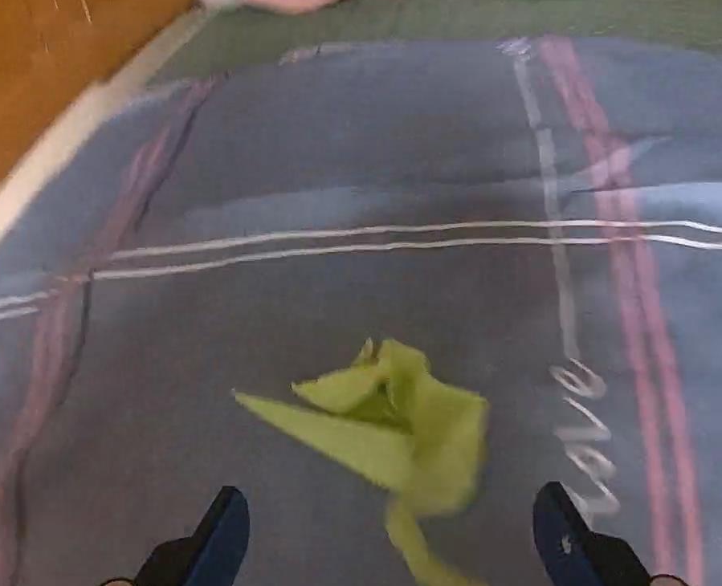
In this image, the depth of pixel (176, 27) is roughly 26.9 inches.
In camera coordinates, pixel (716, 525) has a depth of 5.4 inches.
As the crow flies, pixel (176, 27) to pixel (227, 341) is 26.7 inches.
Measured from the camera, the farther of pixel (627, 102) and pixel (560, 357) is pixel (627, 102).
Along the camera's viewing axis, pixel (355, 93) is 14.9 inches out.
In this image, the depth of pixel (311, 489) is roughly 7.4 inches.
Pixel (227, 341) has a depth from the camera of 9.7 inches.
